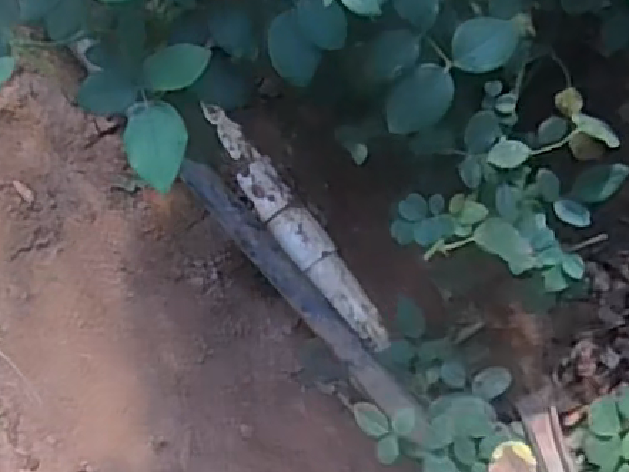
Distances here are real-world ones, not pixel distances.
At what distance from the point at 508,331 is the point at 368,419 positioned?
21.9 centimetres

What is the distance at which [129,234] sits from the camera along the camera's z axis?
0.88 metres

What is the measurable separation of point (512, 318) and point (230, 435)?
314 mm

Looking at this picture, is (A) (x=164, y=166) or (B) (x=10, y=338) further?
(B) (x=10, y=338)

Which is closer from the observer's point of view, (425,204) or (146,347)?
(425,204)

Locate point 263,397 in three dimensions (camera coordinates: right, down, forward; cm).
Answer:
(-5.3, 16.5, 84.4)

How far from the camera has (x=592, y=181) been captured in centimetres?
72.0

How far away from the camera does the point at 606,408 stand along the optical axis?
74.7cm

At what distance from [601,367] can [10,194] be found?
0.63 meters

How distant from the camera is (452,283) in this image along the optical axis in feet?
2.80

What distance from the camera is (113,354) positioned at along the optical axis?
853mm

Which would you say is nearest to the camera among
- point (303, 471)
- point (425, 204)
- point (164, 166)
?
point (164, 166)

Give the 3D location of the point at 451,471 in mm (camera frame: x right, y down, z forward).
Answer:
(121, 208, 730)

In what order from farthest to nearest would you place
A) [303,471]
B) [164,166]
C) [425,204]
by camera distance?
[303,471], [425,204], [164,166]

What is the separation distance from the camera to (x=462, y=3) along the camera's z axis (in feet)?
2.22

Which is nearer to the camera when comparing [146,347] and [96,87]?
[96,87]

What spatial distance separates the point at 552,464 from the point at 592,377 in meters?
0.12

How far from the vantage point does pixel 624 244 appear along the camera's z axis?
864 millimetres

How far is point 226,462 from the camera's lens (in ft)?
2.73

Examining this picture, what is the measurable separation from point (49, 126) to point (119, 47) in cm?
40.9

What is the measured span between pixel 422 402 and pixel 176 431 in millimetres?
252

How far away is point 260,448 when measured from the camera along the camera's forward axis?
32.98 inches

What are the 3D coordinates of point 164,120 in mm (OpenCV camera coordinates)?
(-94, -72, 511)
